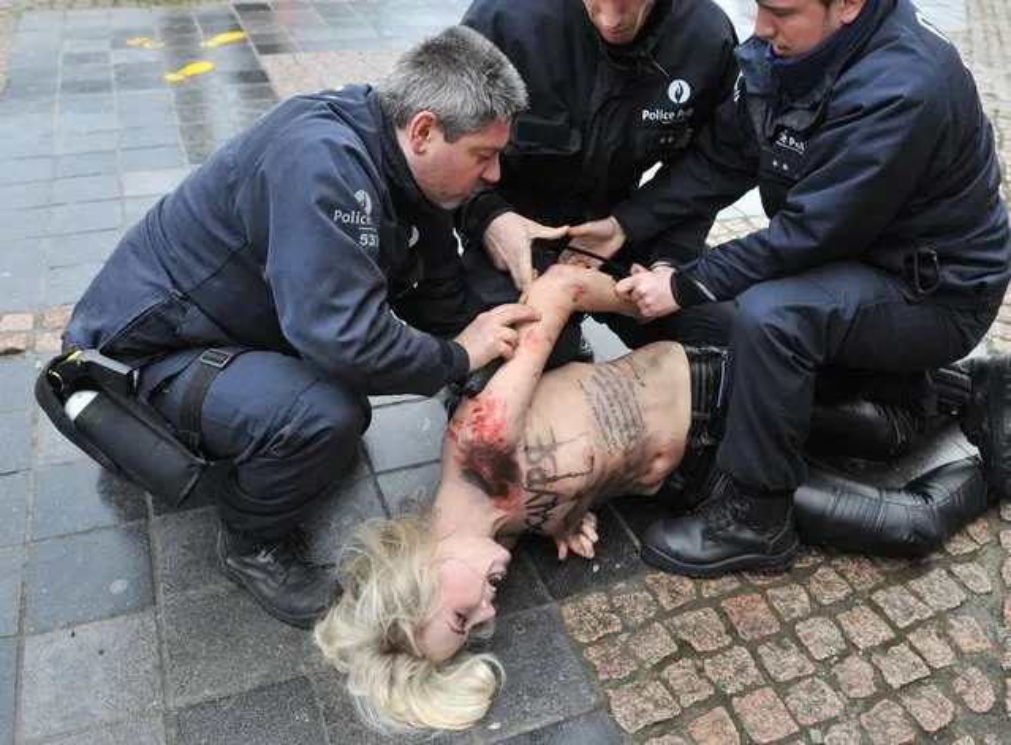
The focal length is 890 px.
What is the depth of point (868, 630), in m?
2.932
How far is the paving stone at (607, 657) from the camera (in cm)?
280.5
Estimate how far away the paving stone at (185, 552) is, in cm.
309.6
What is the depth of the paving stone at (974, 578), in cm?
311.3
